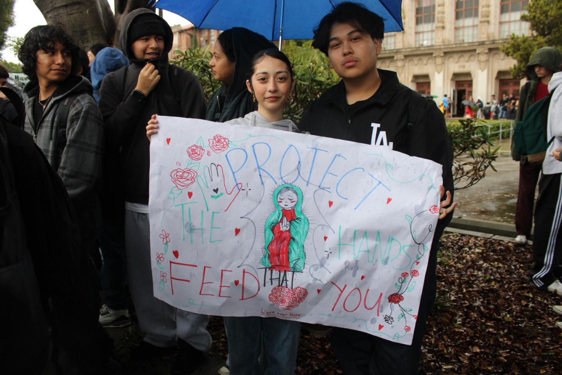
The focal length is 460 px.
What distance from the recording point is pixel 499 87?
34781mm

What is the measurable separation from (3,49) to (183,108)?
64.5ft

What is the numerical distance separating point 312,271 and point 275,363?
1.81 ft

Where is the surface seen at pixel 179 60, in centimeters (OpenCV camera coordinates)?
(-100, -125, 454)

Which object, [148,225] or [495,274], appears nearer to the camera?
[148,225]

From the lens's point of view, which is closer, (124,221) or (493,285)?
(124,221)

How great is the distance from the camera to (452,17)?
35.3 m

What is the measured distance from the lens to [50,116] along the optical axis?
2.44 metres

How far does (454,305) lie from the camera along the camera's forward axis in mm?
3654

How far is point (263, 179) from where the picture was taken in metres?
1.92

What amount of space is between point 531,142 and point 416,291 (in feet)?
11.2

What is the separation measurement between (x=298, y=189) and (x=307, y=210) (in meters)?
0.10

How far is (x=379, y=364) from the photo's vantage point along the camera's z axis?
6.77ft

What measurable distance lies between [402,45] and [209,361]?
3814 cm

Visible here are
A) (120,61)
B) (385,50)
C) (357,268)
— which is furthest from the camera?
(385,50)

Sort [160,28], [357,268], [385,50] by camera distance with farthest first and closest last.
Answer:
[385,50]
[160,28]
[357,268]

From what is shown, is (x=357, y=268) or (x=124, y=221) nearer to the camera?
(x=357, y=268)

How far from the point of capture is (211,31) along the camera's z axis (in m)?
32.9

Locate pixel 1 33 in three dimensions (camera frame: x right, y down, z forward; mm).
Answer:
(-10580, -5817, 17422)

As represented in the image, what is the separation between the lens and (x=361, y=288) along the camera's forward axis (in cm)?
188

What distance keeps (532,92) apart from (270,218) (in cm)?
432

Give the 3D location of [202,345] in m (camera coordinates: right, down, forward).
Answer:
(-0.45, 0.91, 2.64)

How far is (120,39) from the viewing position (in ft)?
8.45
